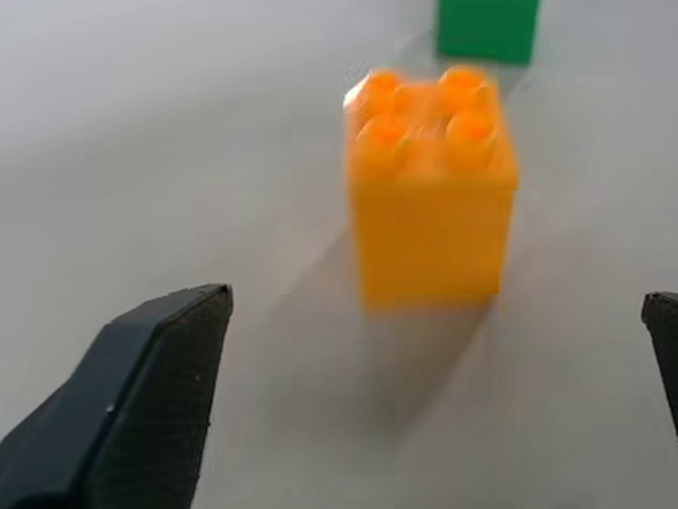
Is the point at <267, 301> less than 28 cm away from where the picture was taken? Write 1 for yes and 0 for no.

1

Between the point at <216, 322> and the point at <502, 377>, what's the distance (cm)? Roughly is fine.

approx 7 cm

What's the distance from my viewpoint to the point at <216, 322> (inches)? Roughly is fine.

4 in from the camera.

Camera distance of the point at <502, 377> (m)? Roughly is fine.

The point at <502, 377> sits about 0.13 m away.

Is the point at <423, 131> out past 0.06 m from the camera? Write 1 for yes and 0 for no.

1

